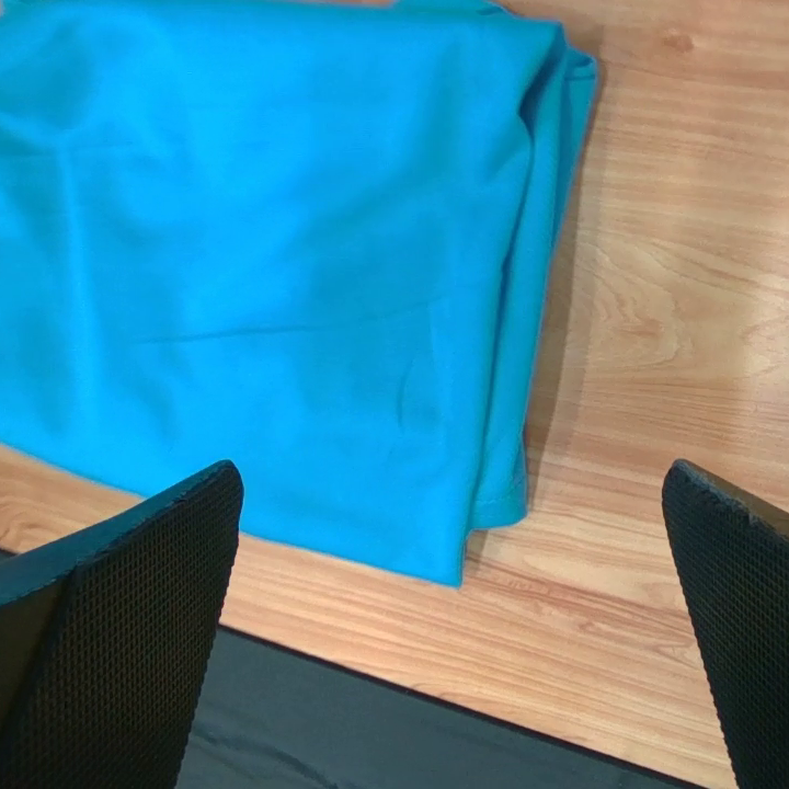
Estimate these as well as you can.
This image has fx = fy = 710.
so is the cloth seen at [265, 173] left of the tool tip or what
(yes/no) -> yes
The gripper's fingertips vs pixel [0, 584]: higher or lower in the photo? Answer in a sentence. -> In the photo, the gripper's fingertips appear higher than pixel [0, 584].
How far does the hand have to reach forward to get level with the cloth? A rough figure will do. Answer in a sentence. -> Counting only the direction the gripper points, the cloth is ahead of the jaw tips by 134 mm.
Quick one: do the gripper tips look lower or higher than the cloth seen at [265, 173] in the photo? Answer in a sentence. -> In the photo, the gripper tips appear lower than the cloth seen at [265, 173].
